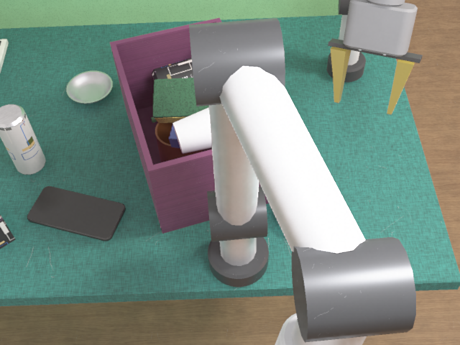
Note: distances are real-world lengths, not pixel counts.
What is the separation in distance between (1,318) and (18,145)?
801 mm

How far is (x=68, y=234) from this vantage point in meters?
0.979

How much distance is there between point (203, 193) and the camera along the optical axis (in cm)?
92.5

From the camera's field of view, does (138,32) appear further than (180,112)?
Yes

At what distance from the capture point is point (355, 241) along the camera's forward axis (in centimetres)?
44.3

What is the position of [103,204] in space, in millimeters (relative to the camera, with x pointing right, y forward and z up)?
(-218, 1005, -55)

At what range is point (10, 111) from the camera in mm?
972

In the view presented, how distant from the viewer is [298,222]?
452 mm

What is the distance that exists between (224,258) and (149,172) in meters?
0.177

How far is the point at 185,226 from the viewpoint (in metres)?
0.978

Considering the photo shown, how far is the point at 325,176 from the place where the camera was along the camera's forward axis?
46.6cm

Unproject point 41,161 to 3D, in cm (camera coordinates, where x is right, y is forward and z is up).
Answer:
(-33.9, 105.2, 2.0)

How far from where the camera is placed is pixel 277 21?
510 mm

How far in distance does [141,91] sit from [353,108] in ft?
1.346

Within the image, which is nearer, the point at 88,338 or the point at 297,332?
the point at 297,332

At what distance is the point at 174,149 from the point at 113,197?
142 mm

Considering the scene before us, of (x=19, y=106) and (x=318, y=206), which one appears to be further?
(x=19, y=106)

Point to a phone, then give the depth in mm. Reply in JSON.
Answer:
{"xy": [77, 213], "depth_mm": 995}
